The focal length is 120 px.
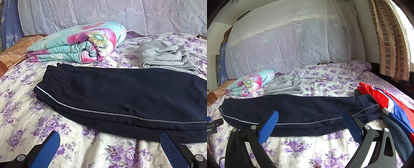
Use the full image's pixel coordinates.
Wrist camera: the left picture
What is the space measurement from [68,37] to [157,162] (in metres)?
0.497

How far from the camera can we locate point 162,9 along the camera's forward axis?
1.920 ft

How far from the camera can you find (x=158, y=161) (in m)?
0.142

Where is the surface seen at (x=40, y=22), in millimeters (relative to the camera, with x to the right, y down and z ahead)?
(-517, -516, 823)

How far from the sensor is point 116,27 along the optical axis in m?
0.634

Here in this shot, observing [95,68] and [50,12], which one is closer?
[95,68]

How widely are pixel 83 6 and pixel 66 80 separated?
2.254 feet

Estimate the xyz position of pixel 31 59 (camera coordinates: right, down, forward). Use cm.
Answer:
(-38.0, -13.8, 56.0)

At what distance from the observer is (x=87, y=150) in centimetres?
17.8

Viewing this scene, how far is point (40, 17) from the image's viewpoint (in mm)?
796

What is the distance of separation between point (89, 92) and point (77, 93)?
0.025 metres

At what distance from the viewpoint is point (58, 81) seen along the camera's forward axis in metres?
0.279

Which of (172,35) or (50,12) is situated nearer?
(172,35)

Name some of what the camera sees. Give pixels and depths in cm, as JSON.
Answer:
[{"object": "navy pants", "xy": [142, 102], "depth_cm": 24.6}, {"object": "folded grey garment", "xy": [165, 57], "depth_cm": 39.6}, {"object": "rolled floral quilt", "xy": [79, 45], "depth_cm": 44.9}]

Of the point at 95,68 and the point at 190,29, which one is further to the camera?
the point at 190,29

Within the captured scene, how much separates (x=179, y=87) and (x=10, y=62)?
2.414 ft

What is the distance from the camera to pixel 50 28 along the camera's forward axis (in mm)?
851

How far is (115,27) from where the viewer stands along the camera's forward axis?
0.628 m
